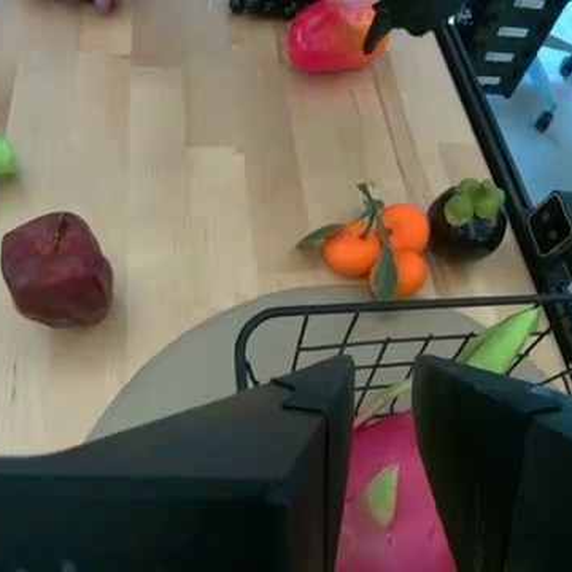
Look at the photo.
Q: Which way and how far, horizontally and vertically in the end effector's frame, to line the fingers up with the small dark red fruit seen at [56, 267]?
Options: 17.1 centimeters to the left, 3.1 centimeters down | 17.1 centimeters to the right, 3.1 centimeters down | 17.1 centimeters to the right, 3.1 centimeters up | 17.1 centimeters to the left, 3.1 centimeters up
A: 17.1 centimeters to the left, 3.1 centimeters down
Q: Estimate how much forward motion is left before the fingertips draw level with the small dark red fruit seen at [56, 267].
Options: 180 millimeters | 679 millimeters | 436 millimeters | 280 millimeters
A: 180 millimeters
